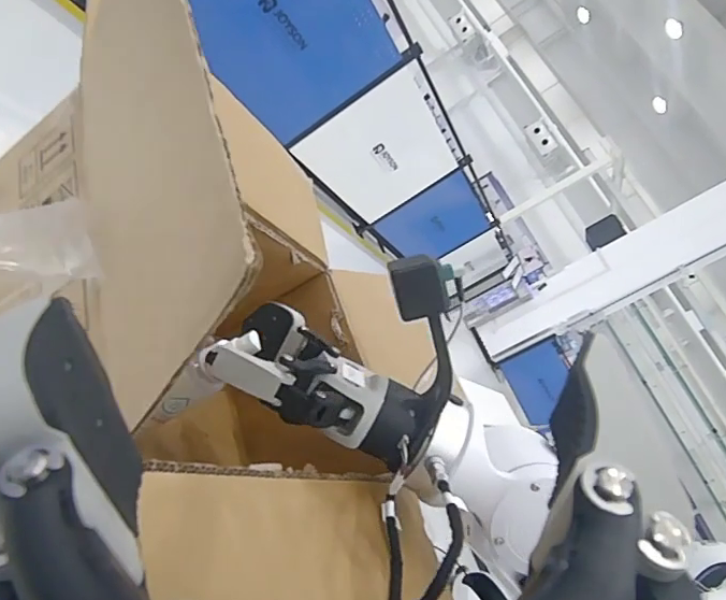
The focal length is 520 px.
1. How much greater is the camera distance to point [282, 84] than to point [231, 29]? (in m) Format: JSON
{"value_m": 0.38}
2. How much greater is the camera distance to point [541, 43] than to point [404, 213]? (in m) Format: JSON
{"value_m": 2.63}
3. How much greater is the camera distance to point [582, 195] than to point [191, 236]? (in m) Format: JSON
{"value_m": 6.36}
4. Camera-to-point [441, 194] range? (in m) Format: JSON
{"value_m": 4.16}
